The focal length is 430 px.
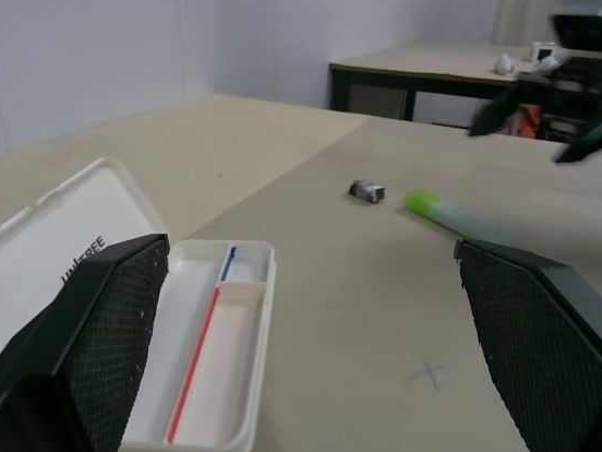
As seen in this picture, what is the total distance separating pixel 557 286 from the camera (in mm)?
72

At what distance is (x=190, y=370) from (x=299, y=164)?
0.405 meters

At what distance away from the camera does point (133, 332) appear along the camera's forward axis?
0.257 feet

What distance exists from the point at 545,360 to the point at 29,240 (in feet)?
0.771

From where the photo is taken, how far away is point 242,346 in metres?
0.268

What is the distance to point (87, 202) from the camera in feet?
0.879

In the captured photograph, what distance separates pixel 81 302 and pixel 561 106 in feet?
1.254

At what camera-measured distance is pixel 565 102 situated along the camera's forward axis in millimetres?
341

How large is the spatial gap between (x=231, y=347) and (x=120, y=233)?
10.8 centimetres

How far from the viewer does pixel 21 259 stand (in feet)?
0.695

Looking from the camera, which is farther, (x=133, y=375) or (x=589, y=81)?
(x=589, y=81)

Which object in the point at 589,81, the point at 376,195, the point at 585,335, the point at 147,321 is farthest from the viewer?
the point at 376,195

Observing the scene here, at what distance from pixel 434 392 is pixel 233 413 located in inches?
4.37

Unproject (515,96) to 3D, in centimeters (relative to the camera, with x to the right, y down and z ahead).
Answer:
(17.9, -10.8, 36.4)

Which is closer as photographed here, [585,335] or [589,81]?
[585,335]

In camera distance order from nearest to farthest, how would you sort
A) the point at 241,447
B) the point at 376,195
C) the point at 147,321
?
the point at 147,321, the point at 241,447, the point at 376,195

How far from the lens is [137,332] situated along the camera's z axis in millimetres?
81

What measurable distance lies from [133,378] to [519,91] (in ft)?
1.249

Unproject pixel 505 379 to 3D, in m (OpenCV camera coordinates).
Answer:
(0.039, 0.029, 0.083)

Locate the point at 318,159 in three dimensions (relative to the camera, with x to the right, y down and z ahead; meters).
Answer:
(0.026, -0.095, 0.625)

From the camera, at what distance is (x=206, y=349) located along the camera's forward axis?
0.265 metres

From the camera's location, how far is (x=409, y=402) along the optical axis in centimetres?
23.5

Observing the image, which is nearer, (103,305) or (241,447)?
(103,305)
